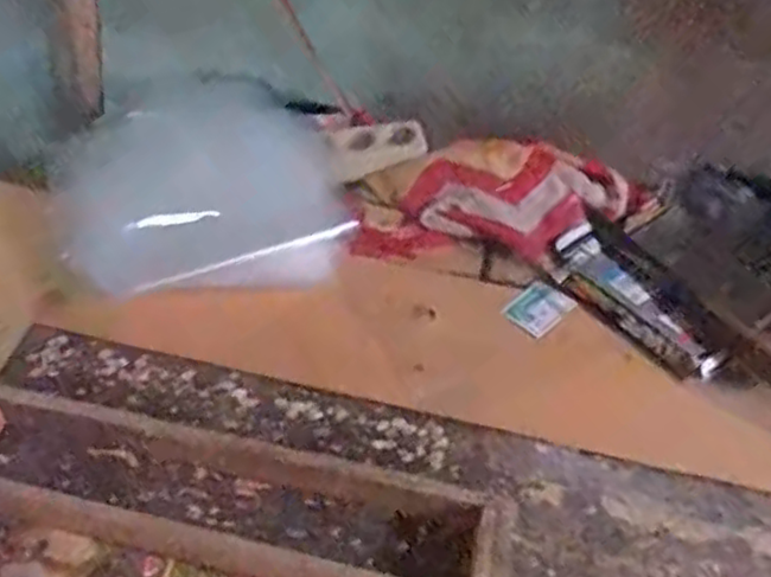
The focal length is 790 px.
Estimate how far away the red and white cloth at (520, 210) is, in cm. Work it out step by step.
Edge pixels: (361, 186), (651, 203)
True size ≈ 30.0 cm
Size in pixels = sqrt((651 - 361)^2 + (203 - 186)^2) = 290 px
Distance from the camera = focal length * true size / size in pixels = 790 * 30.0 / 290 = 81.7 cm
